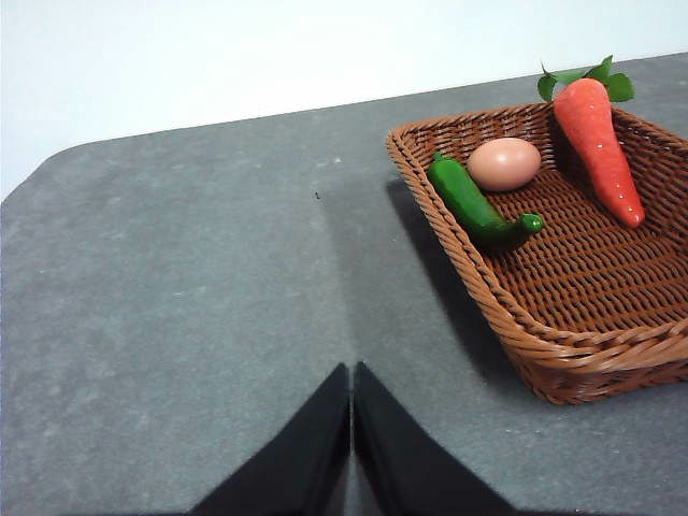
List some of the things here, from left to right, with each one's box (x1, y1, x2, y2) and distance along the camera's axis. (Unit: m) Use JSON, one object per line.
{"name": "brown wicker basket", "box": [387, 103, 688, 403], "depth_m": 0.300}
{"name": "brown egg", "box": [467, 138, 541, 191], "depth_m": 0.409}
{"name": "red carrot", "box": [539, 56, 645, 228], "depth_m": 0.408}

